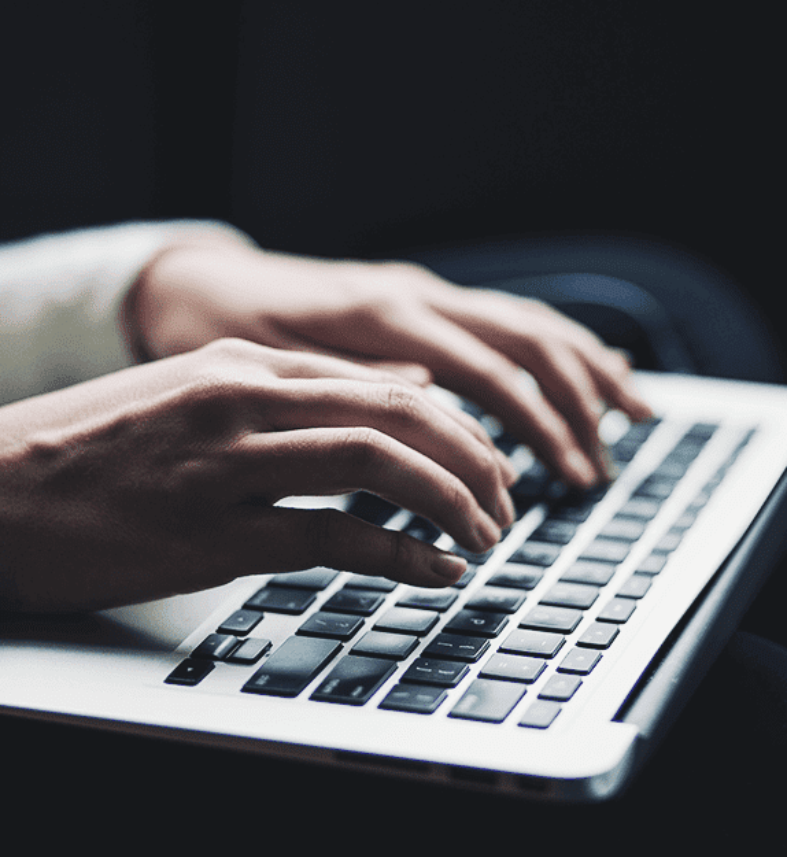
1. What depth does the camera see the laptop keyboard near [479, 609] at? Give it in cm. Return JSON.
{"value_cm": 51.1}
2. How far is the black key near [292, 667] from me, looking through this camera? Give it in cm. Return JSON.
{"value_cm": 47.5}
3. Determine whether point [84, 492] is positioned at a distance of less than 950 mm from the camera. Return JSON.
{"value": true}
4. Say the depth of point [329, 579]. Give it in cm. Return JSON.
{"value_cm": 53.3}
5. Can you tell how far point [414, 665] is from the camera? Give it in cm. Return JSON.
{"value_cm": 47.4}
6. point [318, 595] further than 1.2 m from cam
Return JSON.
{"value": false}
